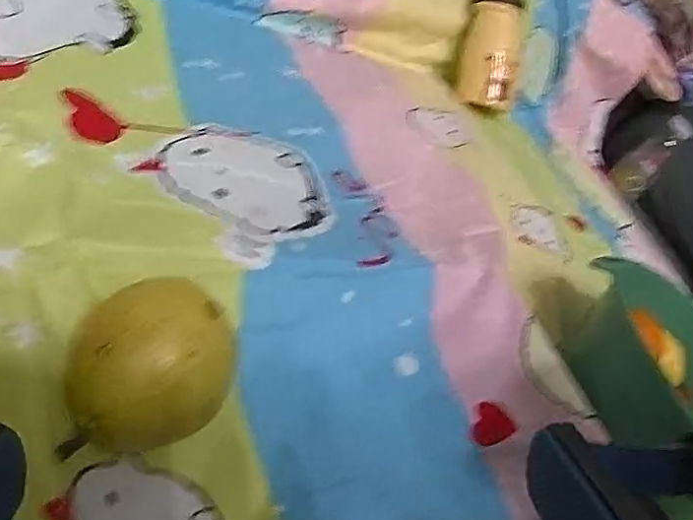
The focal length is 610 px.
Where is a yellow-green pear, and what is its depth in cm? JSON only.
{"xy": [150, 366], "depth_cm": 18.6}
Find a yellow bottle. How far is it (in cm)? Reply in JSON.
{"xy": [494, 46], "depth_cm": 62.3}
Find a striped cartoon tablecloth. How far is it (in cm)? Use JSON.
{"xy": [361, 322], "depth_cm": 30.0}
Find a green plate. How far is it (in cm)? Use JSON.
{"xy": [627, 371], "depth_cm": 28.7}
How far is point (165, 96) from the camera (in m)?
0.373
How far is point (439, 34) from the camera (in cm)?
65.5
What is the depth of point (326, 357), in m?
0.283
